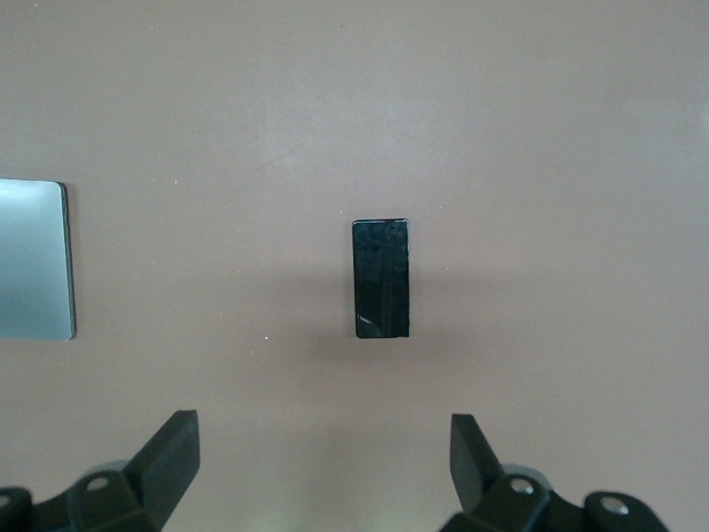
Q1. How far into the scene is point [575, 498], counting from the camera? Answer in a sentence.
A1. I'd estimate 616 mm.

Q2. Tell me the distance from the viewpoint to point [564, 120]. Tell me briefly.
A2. 529 mm, roughly.

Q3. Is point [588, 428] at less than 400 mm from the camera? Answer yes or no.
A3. no

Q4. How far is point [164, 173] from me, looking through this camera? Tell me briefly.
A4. Estimated at 544 mm.

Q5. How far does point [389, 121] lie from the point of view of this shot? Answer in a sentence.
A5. Point [389, 121] sits about 531 mm away.

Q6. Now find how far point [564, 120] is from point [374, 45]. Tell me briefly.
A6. Around 251 mm.

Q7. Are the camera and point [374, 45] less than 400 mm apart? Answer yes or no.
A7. no

